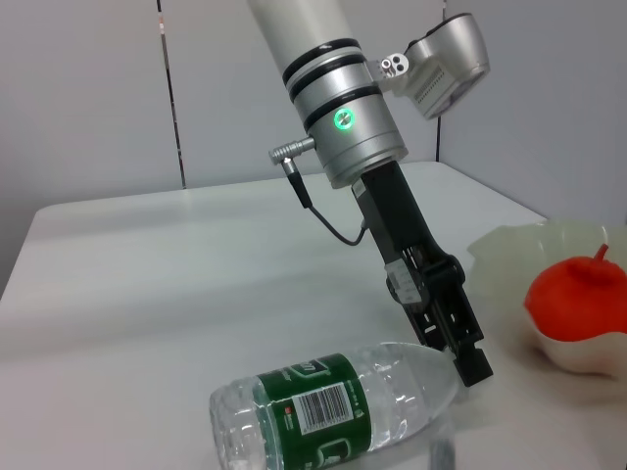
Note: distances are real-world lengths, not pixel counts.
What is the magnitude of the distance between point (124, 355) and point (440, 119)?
25.58 inches

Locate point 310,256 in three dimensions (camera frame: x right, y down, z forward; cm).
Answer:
(-1.1, 2.1, 64.5)

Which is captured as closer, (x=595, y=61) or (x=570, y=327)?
(x=570, y=327)

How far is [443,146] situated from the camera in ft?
3.117

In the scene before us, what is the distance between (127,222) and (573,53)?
0.555 meters

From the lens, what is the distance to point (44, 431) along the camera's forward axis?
0.403m

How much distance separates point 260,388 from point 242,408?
0.015 metres

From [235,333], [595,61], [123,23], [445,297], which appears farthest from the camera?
[123,23]

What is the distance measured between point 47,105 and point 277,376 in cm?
60.3

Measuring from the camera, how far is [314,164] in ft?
3.020

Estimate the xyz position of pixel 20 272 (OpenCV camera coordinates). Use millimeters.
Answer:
(-317, 38, 632)

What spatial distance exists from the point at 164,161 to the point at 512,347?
569mm

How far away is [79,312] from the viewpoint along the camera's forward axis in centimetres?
55.0

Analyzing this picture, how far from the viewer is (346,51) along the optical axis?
1.231 feet

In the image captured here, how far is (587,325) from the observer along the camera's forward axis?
1.368 ft

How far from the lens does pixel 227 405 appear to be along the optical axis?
0.335m

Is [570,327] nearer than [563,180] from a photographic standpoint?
Yes

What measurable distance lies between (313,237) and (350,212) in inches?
3.55

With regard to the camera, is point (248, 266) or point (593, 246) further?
point (248, 266)

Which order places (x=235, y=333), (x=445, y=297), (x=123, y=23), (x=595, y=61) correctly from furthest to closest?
1. (x=123, y=23)
2. (x=595, y=61)
3. (x=235, y=333)
4. (x=445, y=297)

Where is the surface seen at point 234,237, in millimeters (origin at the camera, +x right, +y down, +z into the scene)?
(-101, 1, 701)

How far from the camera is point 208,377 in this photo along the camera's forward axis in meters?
0.450

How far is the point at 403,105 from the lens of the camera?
92.0 cm
